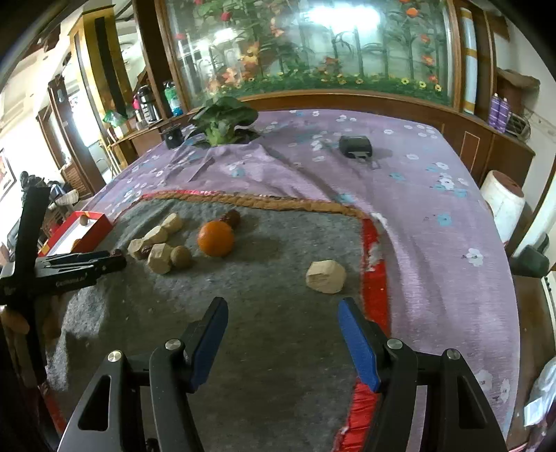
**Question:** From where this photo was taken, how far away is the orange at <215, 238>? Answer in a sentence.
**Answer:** Its depth is about 182 mm.

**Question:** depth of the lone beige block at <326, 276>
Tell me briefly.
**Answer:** Somewhere near 147 mm.

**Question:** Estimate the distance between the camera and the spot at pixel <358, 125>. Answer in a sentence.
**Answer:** Its depth is about 412 mm.

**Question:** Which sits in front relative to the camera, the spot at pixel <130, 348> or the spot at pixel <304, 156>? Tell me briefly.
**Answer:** The spot at pixel <130, 348>, it seems.

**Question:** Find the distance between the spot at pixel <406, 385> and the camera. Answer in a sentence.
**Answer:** It's 49 mm away.

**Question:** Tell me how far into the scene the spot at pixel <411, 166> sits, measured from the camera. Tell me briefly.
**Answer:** 270 mm.

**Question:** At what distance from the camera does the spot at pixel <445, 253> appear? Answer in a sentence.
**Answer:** It's 164 mm away.

